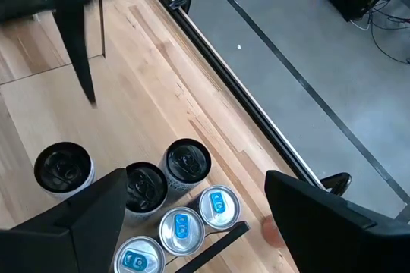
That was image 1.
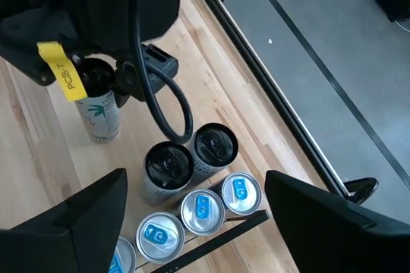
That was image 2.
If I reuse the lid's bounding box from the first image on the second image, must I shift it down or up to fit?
up

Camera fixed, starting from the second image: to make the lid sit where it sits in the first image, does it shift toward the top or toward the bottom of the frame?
toward the bottom

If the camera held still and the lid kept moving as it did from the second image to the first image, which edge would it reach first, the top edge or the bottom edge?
the bottom edge

